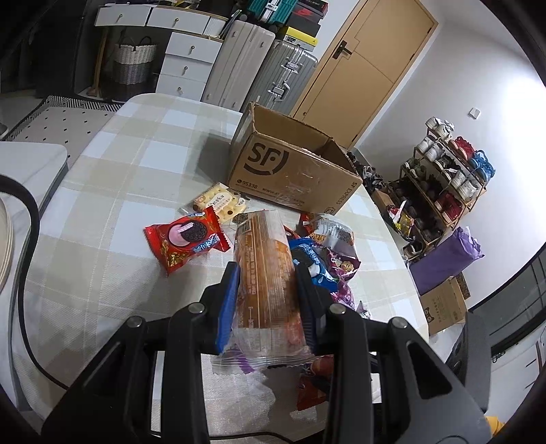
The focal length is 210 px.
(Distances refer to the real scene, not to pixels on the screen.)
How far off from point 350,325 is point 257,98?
5.221 feet

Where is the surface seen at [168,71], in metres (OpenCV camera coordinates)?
(-0.689, -1.000, 1.092)

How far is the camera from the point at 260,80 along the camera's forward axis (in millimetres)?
1272

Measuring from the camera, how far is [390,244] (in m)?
0.470

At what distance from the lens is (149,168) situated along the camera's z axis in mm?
294

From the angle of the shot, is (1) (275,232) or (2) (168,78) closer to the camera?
(1) (275,232)

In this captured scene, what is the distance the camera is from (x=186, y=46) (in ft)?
3.200

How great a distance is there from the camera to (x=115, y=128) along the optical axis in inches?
12.24

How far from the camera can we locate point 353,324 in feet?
0.212

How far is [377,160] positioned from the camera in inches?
82.93

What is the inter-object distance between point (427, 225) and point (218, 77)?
1985mm

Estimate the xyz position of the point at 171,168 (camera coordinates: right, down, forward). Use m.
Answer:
(-0.158, -0.076, 0.316)

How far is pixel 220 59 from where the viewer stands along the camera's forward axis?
110.9 cm

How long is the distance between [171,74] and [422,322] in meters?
1.787

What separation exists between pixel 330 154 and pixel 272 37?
121.4 cm

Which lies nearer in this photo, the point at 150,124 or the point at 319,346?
the point at 319,346

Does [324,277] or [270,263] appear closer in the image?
[270,263]

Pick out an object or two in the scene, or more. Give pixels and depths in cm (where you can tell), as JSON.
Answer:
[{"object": "clear-wrapped orange cake roll", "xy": [265, 273]}, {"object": "SF cardboard box", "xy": [290, 171], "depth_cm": 31.5}, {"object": "checked tablecloth", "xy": [102, 191], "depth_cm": 22.8}]
